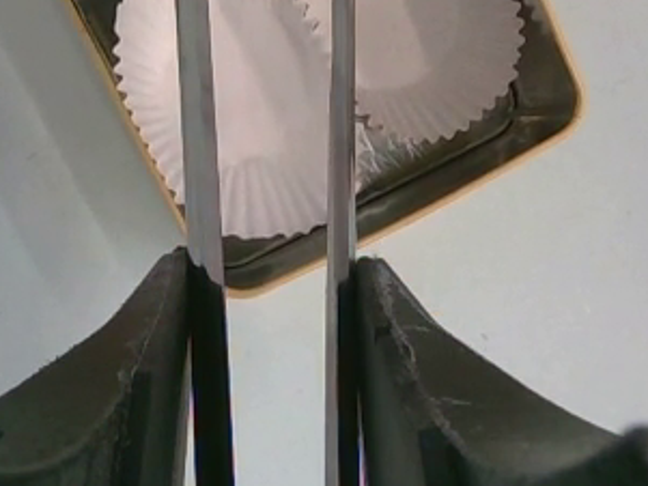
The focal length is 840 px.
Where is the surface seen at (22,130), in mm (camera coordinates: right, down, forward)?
(-92, -35, 251)

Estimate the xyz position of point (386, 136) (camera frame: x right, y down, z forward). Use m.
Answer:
(0.018, -0.031, 0.245)

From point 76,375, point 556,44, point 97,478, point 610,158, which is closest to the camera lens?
point 97,478

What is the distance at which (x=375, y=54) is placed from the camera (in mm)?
262

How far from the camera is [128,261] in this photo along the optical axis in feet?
0.86

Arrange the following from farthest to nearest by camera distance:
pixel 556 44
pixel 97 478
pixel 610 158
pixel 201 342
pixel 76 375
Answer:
pixel 610 158
pixel 556 44
pixel 201 342
pixel 76 375
pixel 97 478

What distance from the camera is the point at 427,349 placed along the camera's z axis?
0.10m

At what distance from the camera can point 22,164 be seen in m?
0.25

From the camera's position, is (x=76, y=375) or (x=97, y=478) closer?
(x=97, y=478)

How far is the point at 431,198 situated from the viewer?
23.2 cm

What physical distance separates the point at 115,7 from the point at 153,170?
1.93 inches

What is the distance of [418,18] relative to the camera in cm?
25.8

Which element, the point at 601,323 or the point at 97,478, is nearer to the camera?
the point at 97,478

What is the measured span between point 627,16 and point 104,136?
0.18 metres

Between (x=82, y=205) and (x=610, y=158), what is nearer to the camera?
(x=82, y=205)

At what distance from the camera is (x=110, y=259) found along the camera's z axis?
261 mm

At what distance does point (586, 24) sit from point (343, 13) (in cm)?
8.8

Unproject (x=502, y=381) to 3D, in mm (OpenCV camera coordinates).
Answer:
(19, 15, 93)

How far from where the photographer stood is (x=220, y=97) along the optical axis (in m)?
0.25

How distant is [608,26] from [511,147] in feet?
0.25

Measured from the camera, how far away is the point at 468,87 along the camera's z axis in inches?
9.81

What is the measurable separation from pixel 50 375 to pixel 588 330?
0.23 m

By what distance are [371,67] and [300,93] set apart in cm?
2.6
